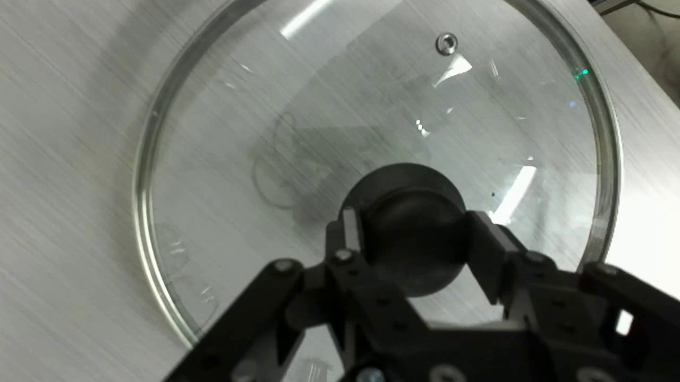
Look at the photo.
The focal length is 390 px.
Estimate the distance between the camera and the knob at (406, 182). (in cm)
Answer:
16.3
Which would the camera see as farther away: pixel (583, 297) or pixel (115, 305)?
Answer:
pixel (115, 305)
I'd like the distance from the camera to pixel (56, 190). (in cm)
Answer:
21.7
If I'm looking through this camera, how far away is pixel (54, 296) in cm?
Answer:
22.2
